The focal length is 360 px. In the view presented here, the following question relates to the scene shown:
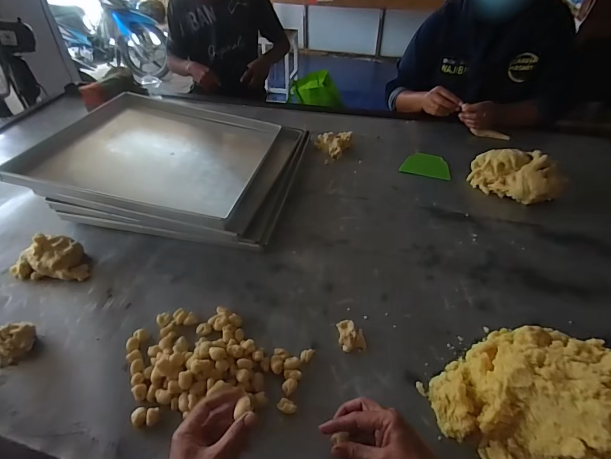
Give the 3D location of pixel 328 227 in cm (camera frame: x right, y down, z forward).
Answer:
(4.9, -0.5, 79.9)

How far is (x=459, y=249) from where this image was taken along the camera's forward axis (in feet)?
2.444

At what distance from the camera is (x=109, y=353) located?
22.56 inches

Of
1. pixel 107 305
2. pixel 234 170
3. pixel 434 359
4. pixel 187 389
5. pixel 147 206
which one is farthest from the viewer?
pixel 234 170

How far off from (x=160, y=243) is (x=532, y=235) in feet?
2.596

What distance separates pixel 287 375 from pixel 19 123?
1.328 metres

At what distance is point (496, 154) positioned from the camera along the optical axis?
879 millimetres

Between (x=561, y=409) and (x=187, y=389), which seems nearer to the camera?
(x=561, y=409)

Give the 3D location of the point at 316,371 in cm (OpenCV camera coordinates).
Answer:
(1.6, 22.0, 56.1)

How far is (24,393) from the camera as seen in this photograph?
53.0cm

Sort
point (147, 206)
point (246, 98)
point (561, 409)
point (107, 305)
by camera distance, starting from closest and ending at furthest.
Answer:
point (561, 409), point (107, 305), point (147, 206), point (246, 98)

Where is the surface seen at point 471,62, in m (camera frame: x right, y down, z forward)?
(0.501, -0.504, 1.121)

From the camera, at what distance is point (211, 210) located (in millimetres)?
774

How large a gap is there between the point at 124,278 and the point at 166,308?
0.126 m

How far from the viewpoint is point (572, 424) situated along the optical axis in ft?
1.363

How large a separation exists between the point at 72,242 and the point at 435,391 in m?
0.721

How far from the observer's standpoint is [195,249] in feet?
2.488

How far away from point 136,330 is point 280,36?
1391 mm

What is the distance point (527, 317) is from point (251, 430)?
0.477 m

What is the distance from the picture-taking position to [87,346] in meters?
0.586

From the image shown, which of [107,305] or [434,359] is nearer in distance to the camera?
[434,359]

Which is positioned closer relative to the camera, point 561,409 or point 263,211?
point 561,409

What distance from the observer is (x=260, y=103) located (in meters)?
1.649
